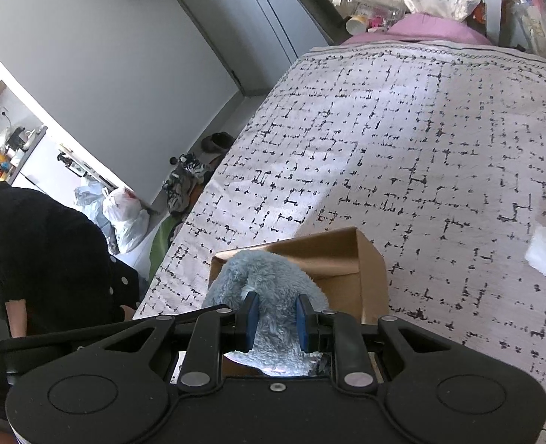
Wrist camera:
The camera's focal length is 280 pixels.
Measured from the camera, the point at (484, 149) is 0.274 meters away.
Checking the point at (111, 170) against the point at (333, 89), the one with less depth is the point at (333, 89).
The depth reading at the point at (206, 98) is 1.481 meters.
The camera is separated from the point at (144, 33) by 1.063 meters.
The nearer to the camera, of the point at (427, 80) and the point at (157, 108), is the point at (427, 80).
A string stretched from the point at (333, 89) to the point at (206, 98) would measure 1.214 meters.
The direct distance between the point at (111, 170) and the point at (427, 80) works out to 1.305 meters.
